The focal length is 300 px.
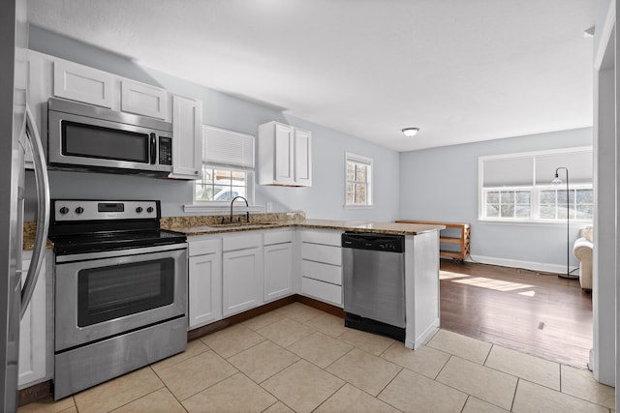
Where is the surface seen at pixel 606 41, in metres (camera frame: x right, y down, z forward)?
(1.65, -0.92, 1.65)

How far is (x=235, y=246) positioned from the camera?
9.34ft

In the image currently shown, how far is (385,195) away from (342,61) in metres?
4.21

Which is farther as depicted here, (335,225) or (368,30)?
(335,225)

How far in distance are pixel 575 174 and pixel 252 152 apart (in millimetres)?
5478

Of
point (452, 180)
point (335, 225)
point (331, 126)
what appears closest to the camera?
point (335, 225)

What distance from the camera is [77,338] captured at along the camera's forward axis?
187cm

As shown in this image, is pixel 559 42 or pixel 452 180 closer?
pixel 559 42

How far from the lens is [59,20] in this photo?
7.14 feet

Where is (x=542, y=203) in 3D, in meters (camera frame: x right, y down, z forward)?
(4.27, -0.05, 5.44)

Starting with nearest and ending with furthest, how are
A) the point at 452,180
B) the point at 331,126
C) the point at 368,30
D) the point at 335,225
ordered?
the point at 368,30 < the point at 335,225 < the point at 331,126 < the point at 452,180

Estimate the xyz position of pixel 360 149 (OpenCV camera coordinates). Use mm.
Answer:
(989, -1111, 5770)

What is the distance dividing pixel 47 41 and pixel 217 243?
205 cm

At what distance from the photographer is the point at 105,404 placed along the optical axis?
177 centimetres

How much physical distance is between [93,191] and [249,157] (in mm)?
1714

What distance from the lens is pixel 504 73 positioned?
298 cm

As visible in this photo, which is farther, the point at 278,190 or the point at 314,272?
the point at 278,190

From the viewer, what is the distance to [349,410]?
172 centimetres

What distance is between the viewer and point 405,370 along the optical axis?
83.4 inches

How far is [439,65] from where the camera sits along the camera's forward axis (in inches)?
111

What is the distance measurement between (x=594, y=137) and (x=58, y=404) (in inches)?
150

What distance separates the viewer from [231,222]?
3.44 metres

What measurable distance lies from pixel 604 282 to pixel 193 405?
2.69 meters
